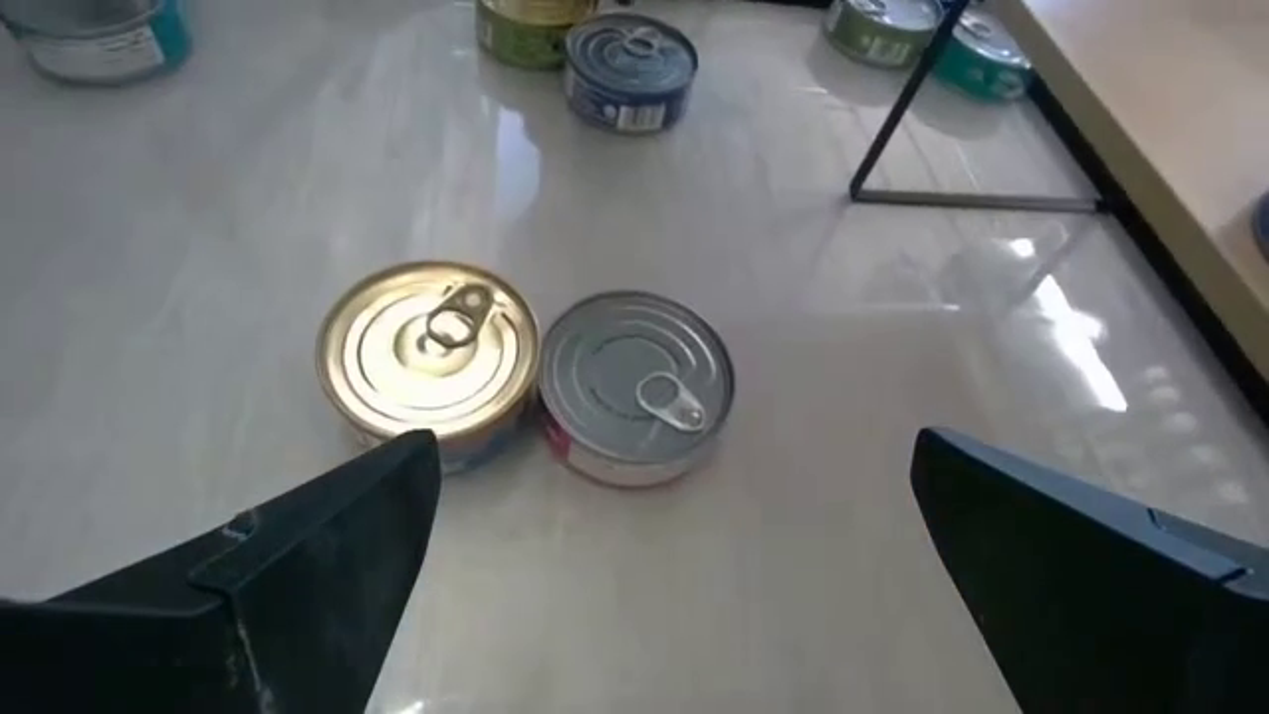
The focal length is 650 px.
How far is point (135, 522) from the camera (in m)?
0.243
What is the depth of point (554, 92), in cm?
42.7
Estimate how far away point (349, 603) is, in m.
0.077
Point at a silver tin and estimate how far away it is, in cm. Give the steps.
Location: (637, 379)
Edges: (540, 389), (734, 389)
Apparent size = 734 - 540 = 194 px
True size ≈ 8.2 cm
Distance = focal length · true size / apparent size = 650 · 8.2 / 194 = 27.5 cm
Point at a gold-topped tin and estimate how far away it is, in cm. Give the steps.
Location: (429, 330)
Edges: (324, 321), (530, 393)
Apparent size = √((530 - 324)² + (393 - 321)²) = 218 px
True size ≈ 8.6 cm
Distance = focal length · true size / apparent size = 650 · 8.6 / 218 = 25.6 cm
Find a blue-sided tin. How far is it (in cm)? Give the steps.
Location: (631, 58)
Edges: (566, 72), (694, 72)
Apparent size = 694 - 566 = 128 px
True size ≈ 8.1 cm
Distance = focal length · true size / apparent size = 650 · 8.1 / 128 = 41.1 cm
